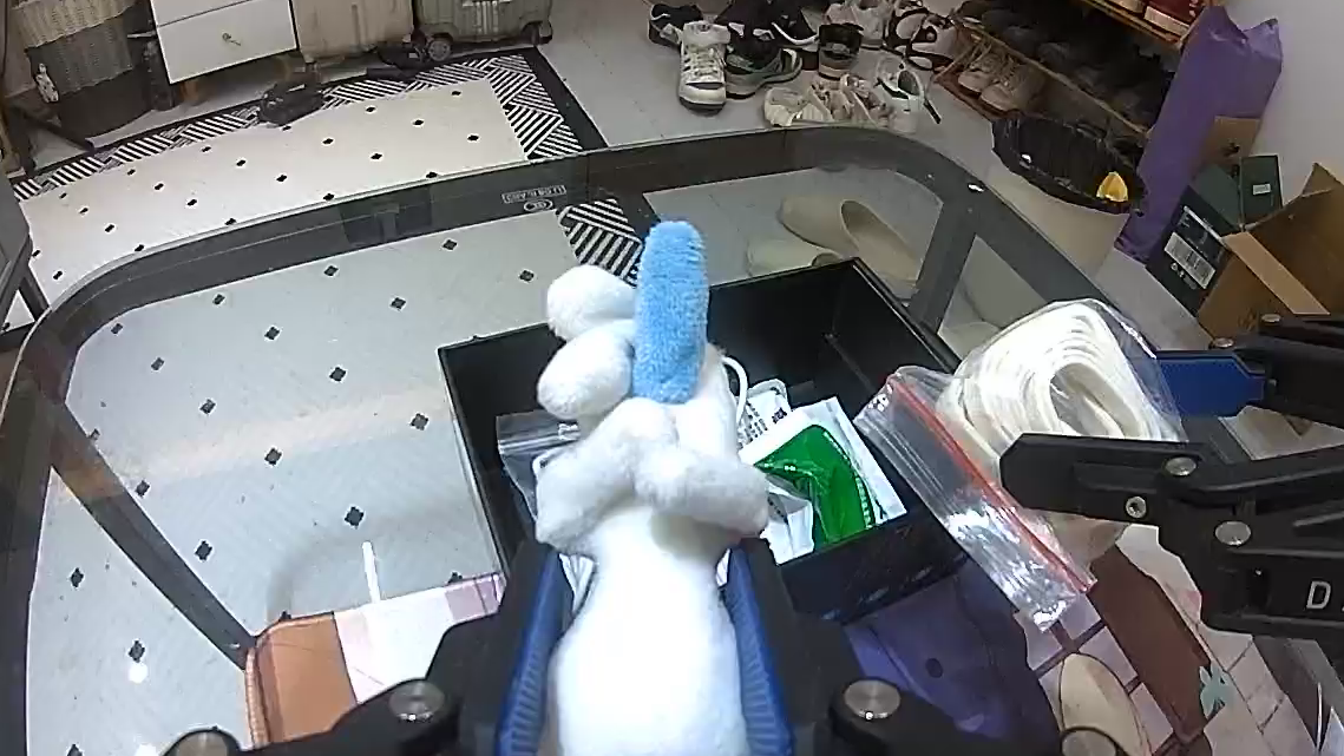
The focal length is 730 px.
Scanning the photo bottom row first and moving up, which gets encountered later, the blue ear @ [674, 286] or the white plush toy?
[1] the blue ear [2] the white plush toy
Answer:
1
After turning the picture upside down, would the blue ear end up nearer the top edge than the white plush toy?
[1] yes [2] no
Answer:
2
